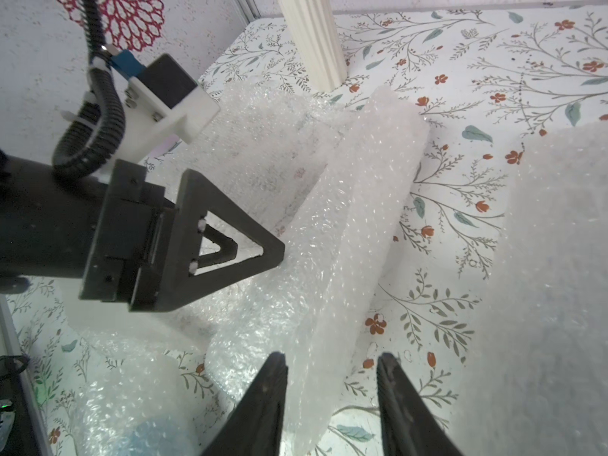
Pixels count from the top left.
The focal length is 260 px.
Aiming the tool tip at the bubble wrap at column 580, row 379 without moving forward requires 11 centimetres to the right and 2 centimetres down.
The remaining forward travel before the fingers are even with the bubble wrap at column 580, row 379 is 1 centimetre.
